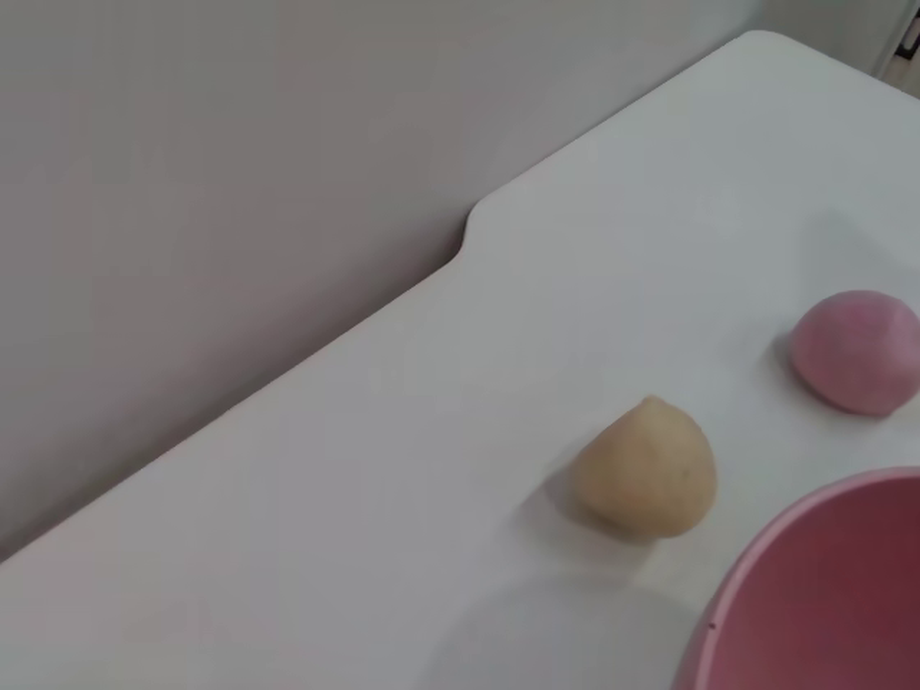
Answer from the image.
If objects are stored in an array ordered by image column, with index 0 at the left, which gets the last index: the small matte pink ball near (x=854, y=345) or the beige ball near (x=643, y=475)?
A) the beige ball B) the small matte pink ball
B) the small matte pink ball

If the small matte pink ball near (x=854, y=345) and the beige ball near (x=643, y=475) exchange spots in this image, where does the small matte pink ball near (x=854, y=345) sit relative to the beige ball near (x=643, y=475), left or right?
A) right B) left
B) left

